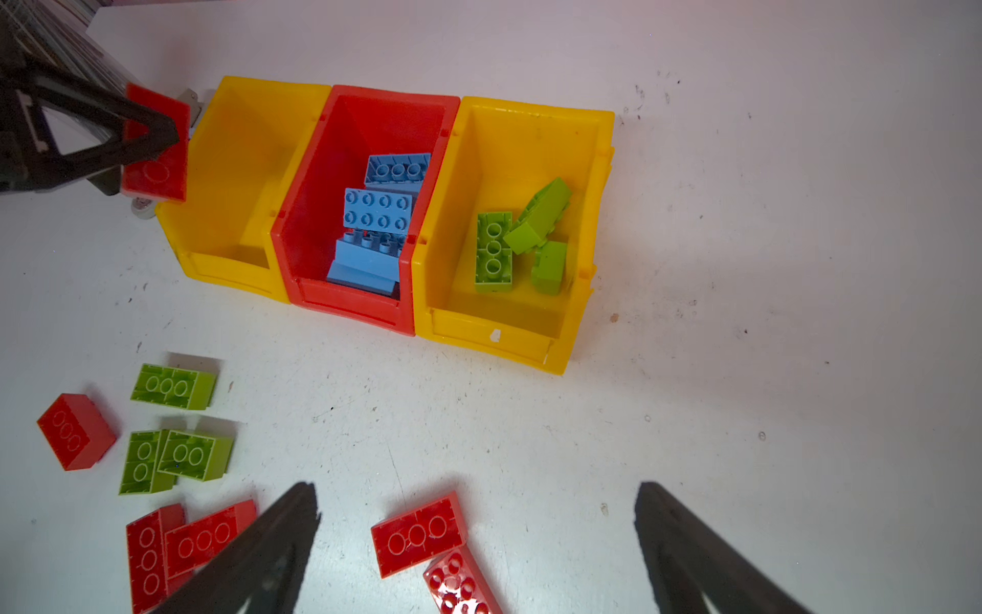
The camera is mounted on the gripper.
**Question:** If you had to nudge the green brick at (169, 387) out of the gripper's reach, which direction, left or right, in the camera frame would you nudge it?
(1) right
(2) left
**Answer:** 2

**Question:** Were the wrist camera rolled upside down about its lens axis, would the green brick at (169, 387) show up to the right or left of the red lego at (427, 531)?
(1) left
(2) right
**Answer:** 2

